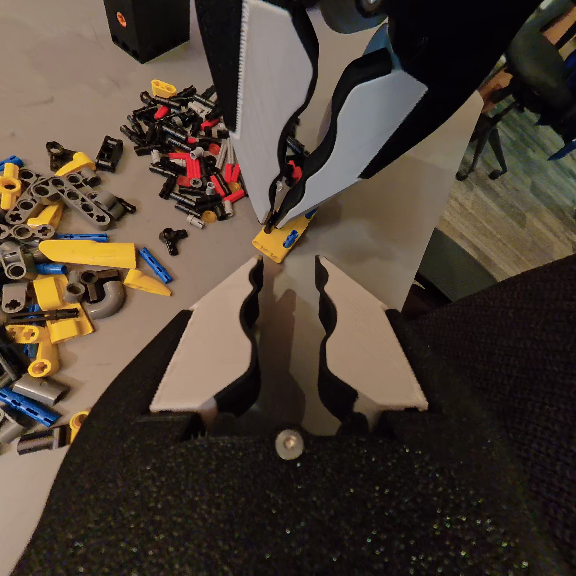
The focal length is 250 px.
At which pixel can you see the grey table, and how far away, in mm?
(364, 237), 210 mm

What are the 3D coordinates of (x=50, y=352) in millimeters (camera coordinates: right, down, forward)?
(-106, 29, 114)

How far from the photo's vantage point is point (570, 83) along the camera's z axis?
1315 mm

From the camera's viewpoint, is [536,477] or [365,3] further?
[536,477]

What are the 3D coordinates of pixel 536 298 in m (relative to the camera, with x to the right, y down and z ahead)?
(0.151, 0.006, 0.149)

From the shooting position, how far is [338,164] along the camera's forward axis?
0.110 meters

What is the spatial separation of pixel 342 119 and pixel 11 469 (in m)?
0.189

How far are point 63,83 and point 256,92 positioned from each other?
0.159m

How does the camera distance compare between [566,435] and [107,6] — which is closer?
[566,435]

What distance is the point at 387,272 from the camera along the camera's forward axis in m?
0.207

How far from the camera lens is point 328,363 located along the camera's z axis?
2.93 inches

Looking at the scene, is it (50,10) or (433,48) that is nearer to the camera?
(433,48)

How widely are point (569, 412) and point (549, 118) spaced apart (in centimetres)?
211.0

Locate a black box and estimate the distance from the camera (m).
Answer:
[144, 17], 0.164 m

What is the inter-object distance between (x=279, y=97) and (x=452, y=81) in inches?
2.26

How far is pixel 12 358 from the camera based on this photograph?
10.8cm

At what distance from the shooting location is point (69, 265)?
0.426 feet

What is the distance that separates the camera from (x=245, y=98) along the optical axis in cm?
9.1

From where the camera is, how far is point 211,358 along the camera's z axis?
76 mm

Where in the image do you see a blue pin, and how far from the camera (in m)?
(291, 238), 0.161 m
